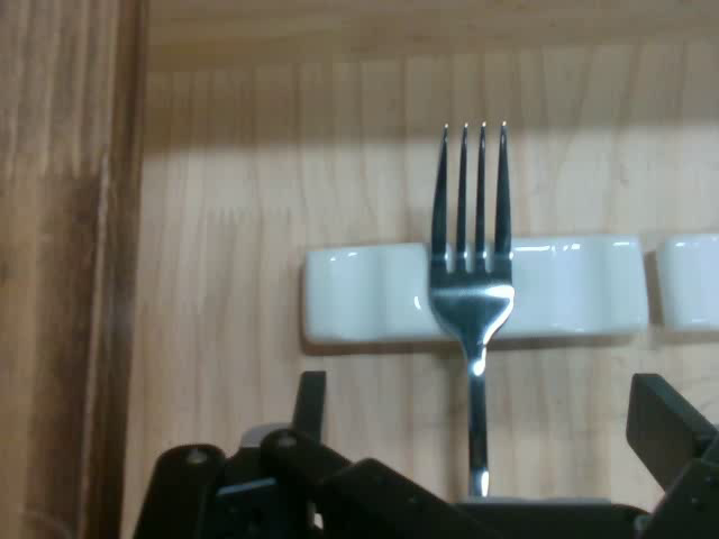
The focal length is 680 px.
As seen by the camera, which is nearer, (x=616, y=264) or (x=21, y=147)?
(x=21, y=147)

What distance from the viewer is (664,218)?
24.0cm

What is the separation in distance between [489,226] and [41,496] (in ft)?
0.548

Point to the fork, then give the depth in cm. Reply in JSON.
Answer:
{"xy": [475, 281], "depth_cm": 22.7}

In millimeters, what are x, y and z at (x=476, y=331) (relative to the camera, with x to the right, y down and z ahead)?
(38, 21, 223)

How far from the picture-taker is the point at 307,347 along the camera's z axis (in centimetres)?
24.0

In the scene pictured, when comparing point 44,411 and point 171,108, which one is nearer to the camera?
point 44,411

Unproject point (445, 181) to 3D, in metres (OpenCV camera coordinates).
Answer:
(0.029, -0.030, 0.229)

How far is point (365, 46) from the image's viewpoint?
0.254 m

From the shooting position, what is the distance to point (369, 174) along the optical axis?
0.254 meters

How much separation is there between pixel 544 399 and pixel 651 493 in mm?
43

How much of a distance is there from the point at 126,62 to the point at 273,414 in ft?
0.430

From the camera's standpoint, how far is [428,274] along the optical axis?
0.758ft

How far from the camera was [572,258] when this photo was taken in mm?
229

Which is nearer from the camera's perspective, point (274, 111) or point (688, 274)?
point (688, 274)

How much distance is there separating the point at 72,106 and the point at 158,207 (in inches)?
4.67

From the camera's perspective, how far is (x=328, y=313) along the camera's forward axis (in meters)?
0.232

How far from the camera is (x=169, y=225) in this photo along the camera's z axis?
0.257 m
